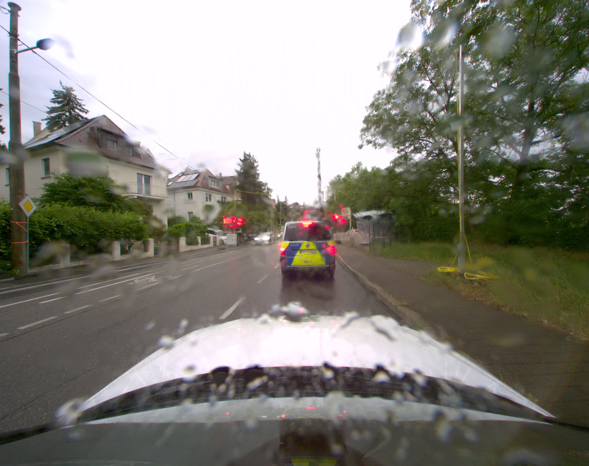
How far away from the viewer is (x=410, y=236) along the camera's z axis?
19.4 meters

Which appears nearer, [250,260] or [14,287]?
[14,287]

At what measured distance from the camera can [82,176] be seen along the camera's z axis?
14180 millimetres

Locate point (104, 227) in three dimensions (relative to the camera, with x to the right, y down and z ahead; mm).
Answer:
(-9702, -183, 11012)

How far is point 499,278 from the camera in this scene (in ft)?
14.1

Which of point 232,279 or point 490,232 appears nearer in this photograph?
point 232,279

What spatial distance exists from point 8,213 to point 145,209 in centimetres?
1394

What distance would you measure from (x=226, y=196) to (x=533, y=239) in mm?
39674

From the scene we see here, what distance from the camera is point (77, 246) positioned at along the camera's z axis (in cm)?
1040

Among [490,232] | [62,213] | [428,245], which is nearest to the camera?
[62,213]

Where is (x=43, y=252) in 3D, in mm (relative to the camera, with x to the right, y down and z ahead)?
(-10656, 861, 9203)

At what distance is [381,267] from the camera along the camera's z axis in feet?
28.0

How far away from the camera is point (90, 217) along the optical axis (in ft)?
34.7

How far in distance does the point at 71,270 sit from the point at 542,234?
21.7 metres

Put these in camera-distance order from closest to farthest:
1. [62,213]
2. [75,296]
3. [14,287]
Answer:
[75,296] → [14,287] → [62,213]

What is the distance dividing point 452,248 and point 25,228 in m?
18.8

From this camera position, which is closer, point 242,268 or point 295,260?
point 295,260

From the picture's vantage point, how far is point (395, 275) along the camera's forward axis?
265 inches

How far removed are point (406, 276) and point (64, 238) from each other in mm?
13619

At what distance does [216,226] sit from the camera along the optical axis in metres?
29.4

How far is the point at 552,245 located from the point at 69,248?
22.0 metres

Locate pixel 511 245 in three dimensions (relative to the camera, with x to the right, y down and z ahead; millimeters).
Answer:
(11239, 703, 11637)

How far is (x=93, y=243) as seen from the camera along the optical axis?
1062 centimetres
